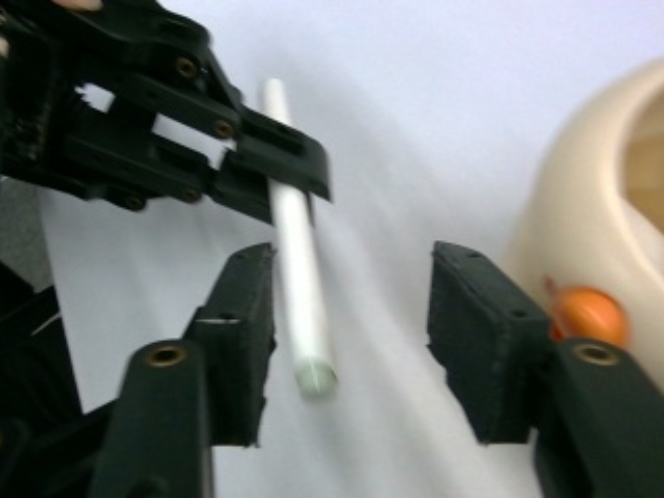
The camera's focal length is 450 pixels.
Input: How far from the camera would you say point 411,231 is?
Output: Approx. 209 mm.
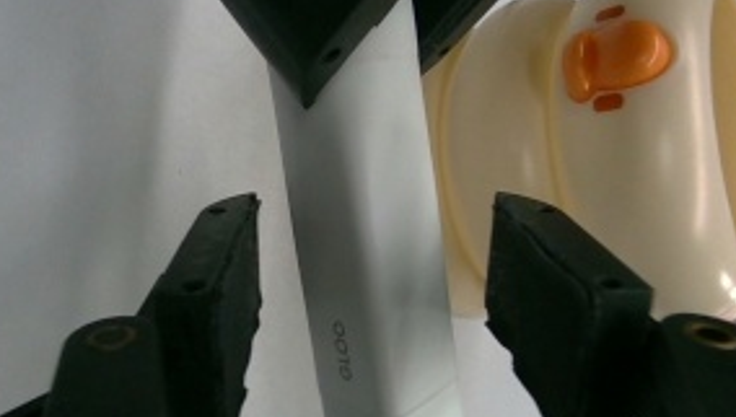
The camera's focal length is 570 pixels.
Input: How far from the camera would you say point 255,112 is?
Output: Approx. 157 mm.
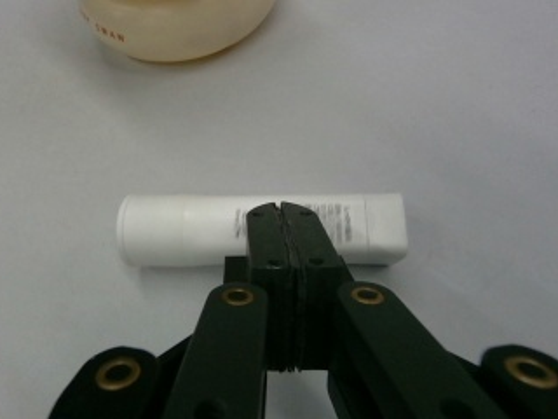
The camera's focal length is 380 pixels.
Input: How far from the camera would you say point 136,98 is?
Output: Approx. 172 mm.
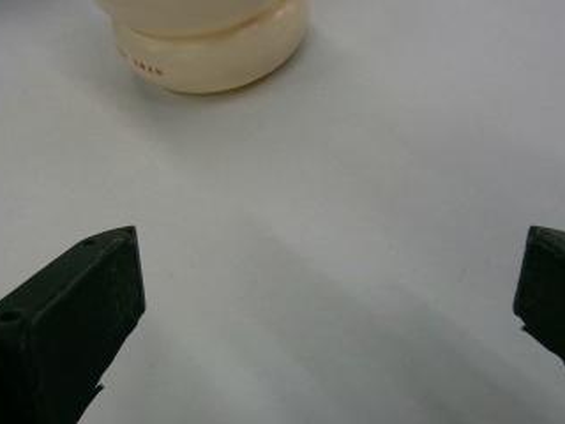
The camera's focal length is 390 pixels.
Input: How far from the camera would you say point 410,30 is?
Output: Approx. 208 mm.
